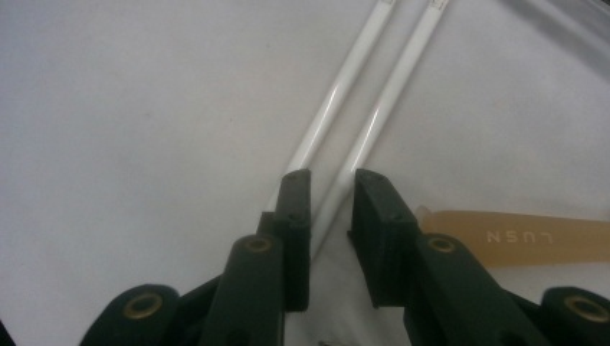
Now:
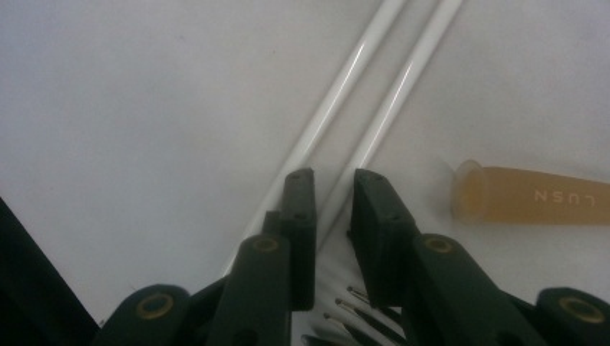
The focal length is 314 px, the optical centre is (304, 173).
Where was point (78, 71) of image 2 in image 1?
[58, 148]
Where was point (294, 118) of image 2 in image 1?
[252, 177]
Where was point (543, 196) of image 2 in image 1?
[496, 237]
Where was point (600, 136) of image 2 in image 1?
[555, 171]
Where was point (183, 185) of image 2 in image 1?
[147, 248]
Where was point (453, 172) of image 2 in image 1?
hidden
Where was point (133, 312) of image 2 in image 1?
on the gripper
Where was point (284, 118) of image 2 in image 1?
[242, 177]
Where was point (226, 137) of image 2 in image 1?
[189, 199]
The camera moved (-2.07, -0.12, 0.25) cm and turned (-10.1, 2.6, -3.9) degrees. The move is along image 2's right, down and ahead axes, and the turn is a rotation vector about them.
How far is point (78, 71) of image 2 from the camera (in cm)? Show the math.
Match in image 1: (58, 148)
Lens distortion: small
Corrected for the turn = (58, 148) rotated by (10.1, -2.6, 3.9) degrees = (29, 70)
Parallax in x = 29 - 78 = -49 px
Pixels from centre = 29 - 304 = -275 px
Depth = (focal length * move right - pixels from centre * move ahead) / parallax = (314 * (-2.07) - (-275) * 0.25) / (-49) = (-649.98 - (-68.75)) / (-49) = -581.23 / (-49) = 11.9 cm
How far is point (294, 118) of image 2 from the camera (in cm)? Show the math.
Match in image 1: (252, 177)
Lens distortion: small
Corrected for the turn = (252, 177) rotated by (10.1, -2.6, 3.9) degrees = (238, 117)
Parallax in x = 238 - 294 = -56 px
Pixels from centre = 238 - 304 = -66 px
Depth = (focal length * move right - pixels from centre * move ahead) / parallax = (314 * (-2.07) - (-66) * 0.25) / (-56) = (-649.98 - (-16.5)) / (-56) = -633.48 / (-56) = 11.3 cm
